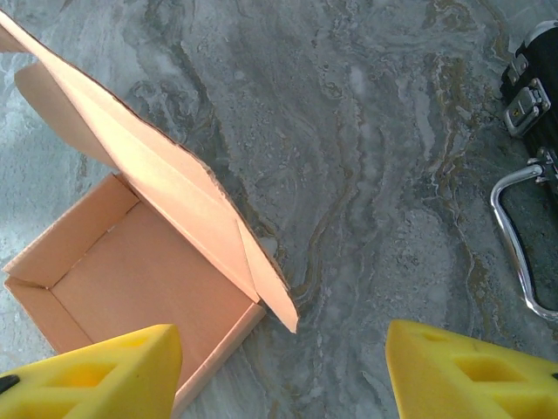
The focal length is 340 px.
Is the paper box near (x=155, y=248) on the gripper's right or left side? left
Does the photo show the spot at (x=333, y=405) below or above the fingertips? below
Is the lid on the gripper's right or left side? left
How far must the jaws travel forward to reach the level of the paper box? 16.4cm
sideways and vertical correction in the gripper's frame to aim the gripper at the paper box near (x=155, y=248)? left by 10.0cm, down by 7.2cm
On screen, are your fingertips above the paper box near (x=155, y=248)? no
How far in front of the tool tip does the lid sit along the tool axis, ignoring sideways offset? 12.9cm
